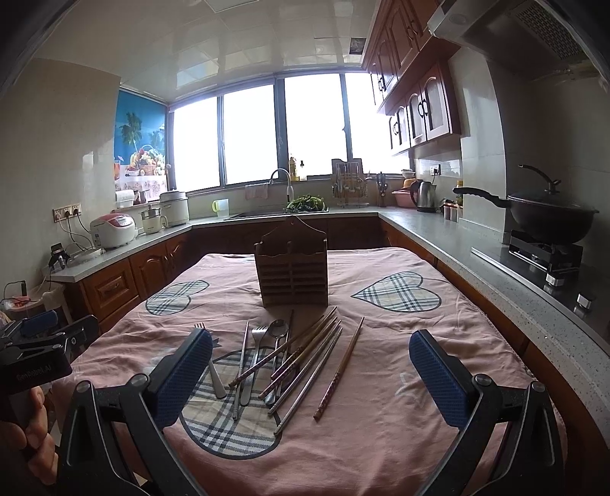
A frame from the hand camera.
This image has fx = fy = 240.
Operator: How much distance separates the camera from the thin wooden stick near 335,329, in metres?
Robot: 0.393 metres
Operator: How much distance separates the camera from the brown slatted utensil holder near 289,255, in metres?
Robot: 0.459 metres
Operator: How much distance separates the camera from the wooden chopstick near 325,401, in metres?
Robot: 0.248 metres
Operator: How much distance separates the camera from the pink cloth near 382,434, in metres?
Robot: 0.189 metres
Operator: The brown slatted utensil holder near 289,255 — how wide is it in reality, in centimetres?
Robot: 14.3 centimetres
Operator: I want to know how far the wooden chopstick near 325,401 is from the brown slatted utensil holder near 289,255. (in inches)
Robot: 11.2 inches
